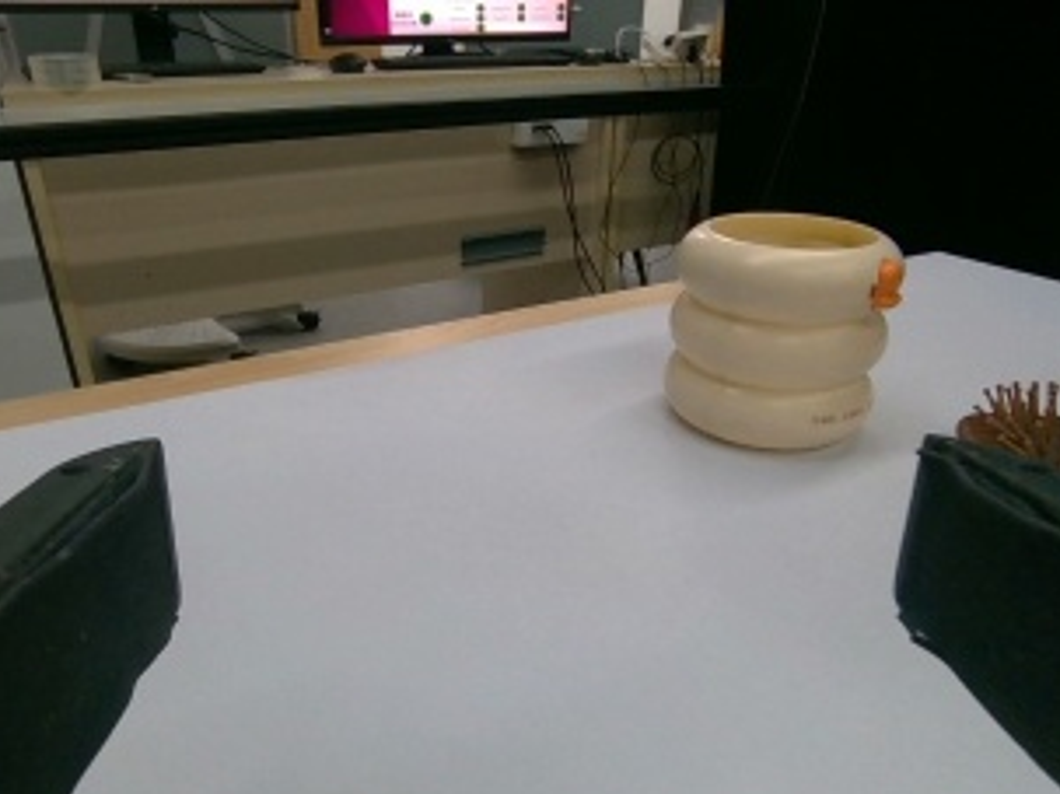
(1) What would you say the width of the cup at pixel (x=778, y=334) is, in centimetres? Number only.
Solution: 9.7
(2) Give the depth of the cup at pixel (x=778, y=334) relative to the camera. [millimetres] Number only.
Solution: 343
